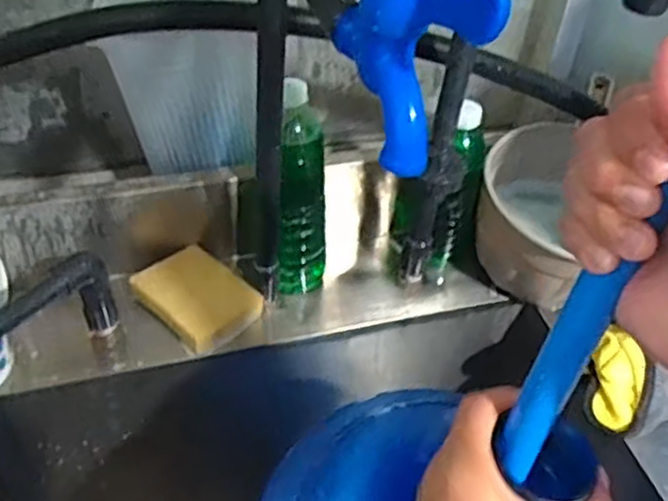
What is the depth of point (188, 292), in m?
0.631
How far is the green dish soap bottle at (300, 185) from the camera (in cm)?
63.9
